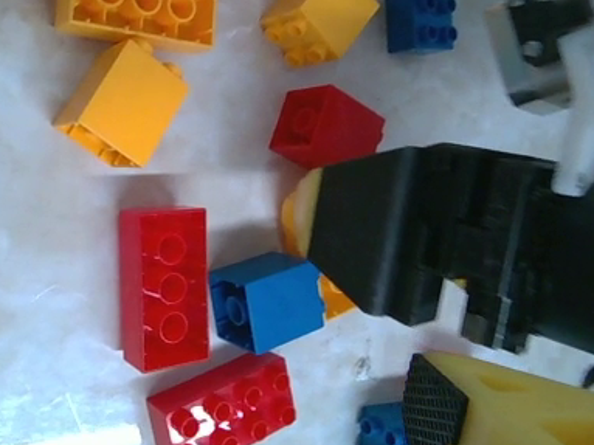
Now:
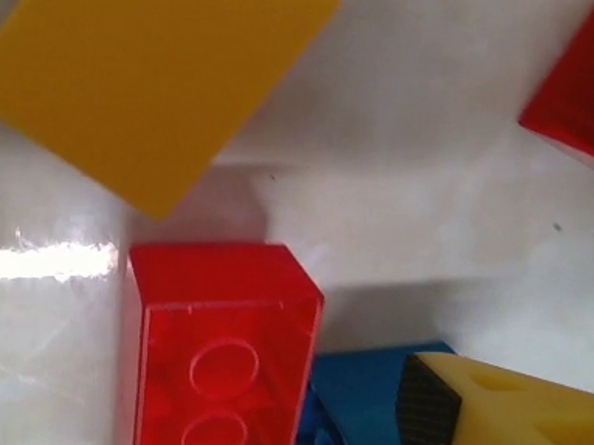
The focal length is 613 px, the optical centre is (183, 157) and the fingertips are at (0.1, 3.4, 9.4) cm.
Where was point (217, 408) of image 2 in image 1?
[172, 270]
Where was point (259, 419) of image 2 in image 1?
[190, 277]
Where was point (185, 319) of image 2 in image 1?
[153, 221]
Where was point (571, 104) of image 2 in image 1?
[284, 133]
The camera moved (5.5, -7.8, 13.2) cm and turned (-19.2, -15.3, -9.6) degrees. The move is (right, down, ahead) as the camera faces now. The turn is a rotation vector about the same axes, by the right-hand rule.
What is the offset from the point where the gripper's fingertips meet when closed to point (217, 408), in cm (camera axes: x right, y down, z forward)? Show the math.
In image 1: (172, 270)
Lens distortion: small
Corrected for the turn = (172, 270) rotated by (19.2, 15.3, 9.6) degrees = (338, 73)
Parallax in y = 73 - 408 = -335 px
Pixels from centre = 73 - 157 = -84 px
Depth = (focal length · move down - pixels from centre · move ahead) / parallax = (613 · (-7.8) - (-84) · 13.2) / (-335) = (-4781.4 - (-1108.8)) / (-335) = -3672.6 / (-335) = 11.0 cm
Right of the camera = (x - centre x) · depth / focal length = (217 - 183) · 11.0 / 613 = 0.6 cm
Down from the camera = (y - centre y) · depth / focal length = (408 - 157) · 11.0 / 613 = 4.5 cm
From the fingertips = (right, down, depth) - fingertips = (0.6, 4.5, 11.0) - (0.1, 3.4, 9.4) = (0.5, 1.1, 1.6) cm
Between the fingers? maybe
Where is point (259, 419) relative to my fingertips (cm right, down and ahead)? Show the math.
In image 1: (190, 277)
Lens distortion: small
Corrected for the turn = (190, 277) rotated by (19.2, 15.3, 9.6) degrees = (355, 84)
Parallax in y = 84 - 419 = -335 px
Pixels from centre = 84 - 157 = -73 px
Depth = (focal length · move down - pixels from centre · move ahead) / parallax = (613 · (-7.8) - (-73) · 13.2) / (-335) = (-4781.4 - (-963.6)) / (-335) = -3817.8 / (-335) = 11.4 cm
Right of the camera = (x - centre x) · depth / focal length = (259 - 183) · 11.4 / 613 = 1.4 cm
Down from the camera = (y - centre y) · depth / focal length = (419 - 157) · 11.4 / 613 = 4.9 cm
From the fingertips = (right, down, depth) - fingertips = (1.4, 4.9, 11.4) - (0.1, 3.4, 9.4) = (1.3, 1.5, 2.0) cm
Between the fingers? no
